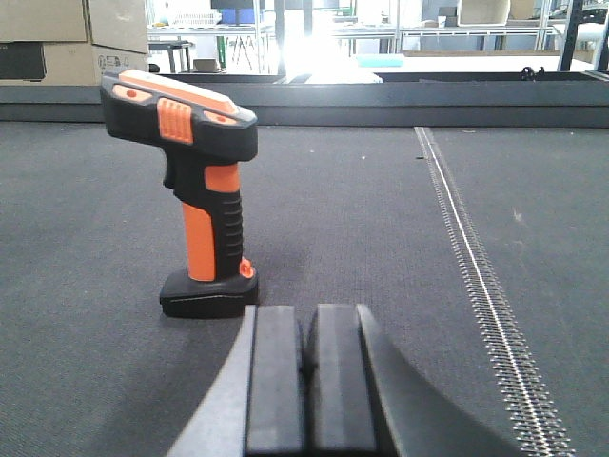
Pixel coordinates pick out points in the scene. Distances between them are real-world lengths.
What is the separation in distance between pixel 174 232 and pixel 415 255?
0.261 m

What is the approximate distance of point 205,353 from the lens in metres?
0.341

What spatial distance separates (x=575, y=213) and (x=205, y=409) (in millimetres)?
569

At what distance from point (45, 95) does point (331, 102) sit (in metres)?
0.613

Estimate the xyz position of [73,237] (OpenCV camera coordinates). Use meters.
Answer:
(-0.251, 0.027, 0.521)

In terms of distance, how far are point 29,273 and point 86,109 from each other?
668 millimetres

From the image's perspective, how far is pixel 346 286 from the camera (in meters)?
0.418

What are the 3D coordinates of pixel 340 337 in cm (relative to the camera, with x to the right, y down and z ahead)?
(0.8, 2.6, 9.9)

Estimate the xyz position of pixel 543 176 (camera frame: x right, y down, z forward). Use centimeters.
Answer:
(33.3, -5.0, 65.9)

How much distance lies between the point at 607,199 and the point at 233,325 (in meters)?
0.483

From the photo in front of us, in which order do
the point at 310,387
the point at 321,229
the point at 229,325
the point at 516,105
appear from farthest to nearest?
the point at 516,105, the point at 321,229, the point at 229,325, the point at 310,387

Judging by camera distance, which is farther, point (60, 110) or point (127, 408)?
point (60, 110)

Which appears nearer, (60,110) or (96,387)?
(96,387)

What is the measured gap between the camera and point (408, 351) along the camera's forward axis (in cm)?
33.6

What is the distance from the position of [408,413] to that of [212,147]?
26.7cm

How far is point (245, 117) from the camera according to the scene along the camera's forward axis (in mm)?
330

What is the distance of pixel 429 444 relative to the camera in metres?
0.067

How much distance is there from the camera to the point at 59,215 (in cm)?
57.8

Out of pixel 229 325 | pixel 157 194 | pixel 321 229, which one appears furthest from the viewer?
pixel 157 194

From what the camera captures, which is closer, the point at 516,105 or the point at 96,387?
the point at 96,387

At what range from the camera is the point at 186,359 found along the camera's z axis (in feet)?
1.099

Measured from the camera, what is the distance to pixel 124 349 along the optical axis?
13.64 inches

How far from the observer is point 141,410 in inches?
11.54
